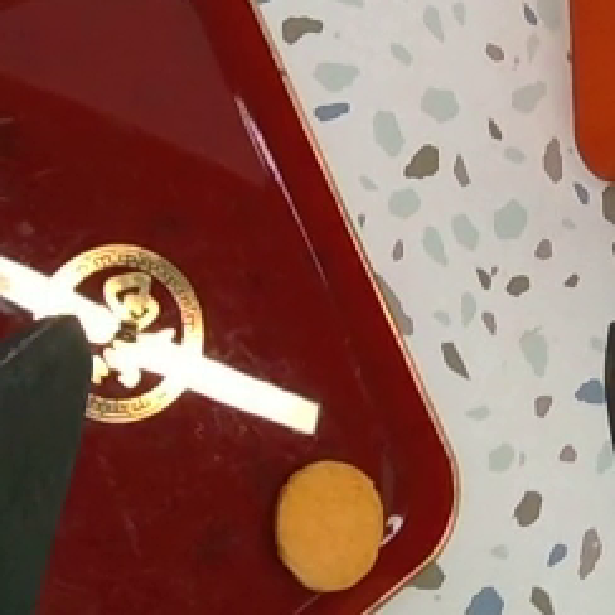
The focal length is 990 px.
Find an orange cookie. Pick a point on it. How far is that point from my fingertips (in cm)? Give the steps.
Where the fingertips would meet: at (344, 341), depth ≈ 14.8 cm
Orange cookie: at (328, 510), depth ≈ 33.4 cm
Ahead = object depth - fingertip depth = 33.4 - 14.8 = 18.6 cm
Right of the fingertips ≈ -1.6 cm
Down from the fingertips ≈ 8.8 cm
Total distance = √(ahead² + right² + down²) = √(18.6² + (-1.6)² + 8.8²) = 20.6 cm
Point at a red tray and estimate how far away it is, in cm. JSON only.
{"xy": [76, 107], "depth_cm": 31.8}
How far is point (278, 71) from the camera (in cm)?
34.4
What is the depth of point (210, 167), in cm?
34.2
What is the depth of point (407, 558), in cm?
34.2
